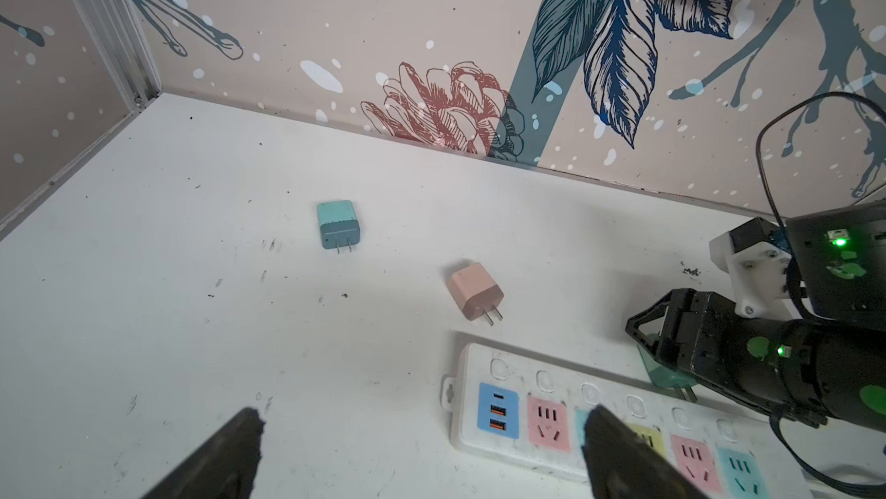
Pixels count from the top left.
Prompt: Reading the picture downward from its upper edge, which comes last, the teal plug @ 340,228 or the light blue socket block @ 739,464?
1: the light blue socket block
2: the teal plug
Response: 1

Prompt: A lid slides in horizontally and hides the teal plug @ 340,228 only after hiding the light blue socket block @ 739,464. From which side of the image does it enter: right or left?
1: right
2: left
Response: 1

Prompt: Turn the image upside down: which of the light blue socket block @ 739,464 or the teal plug @ 340,228 would now appear higher?
1: the light blue socket block
2: the teal plug
Response: 1

Prompt: Numbering the items starting from the image's right edge, which gets number 1, the teal plug @ 340,228 or the light blue socket block @ 739,464?
1: the teal plug
2: the light blue socket block
Response: 2

